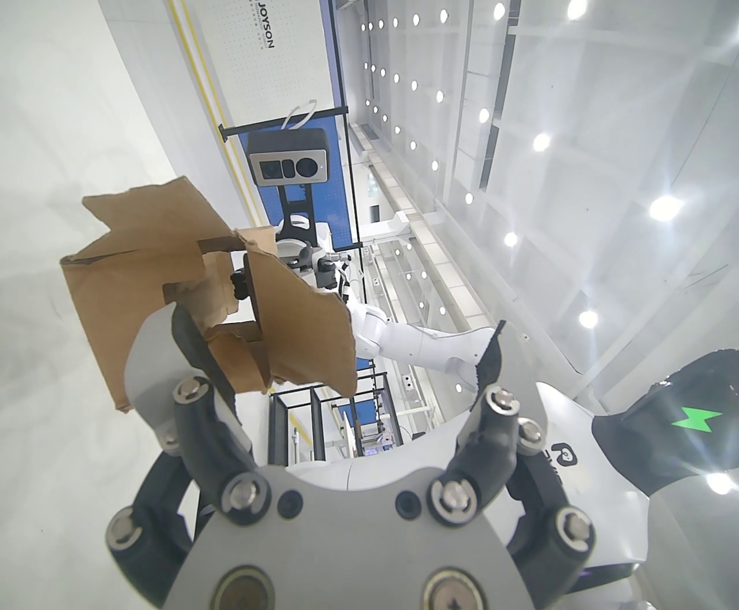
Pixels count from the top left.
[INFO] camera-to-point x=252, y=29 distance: 203 centimeters
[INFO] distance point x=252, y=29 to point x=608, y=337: 535 centimeters
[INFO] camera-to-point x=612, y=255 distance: 339 centimeters
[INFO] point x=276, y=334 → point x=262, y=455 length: 243 centimeters
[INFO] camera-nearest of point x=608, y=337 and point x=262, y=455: point x=262, y=455
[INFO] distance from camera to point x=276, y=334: 12 centimeters
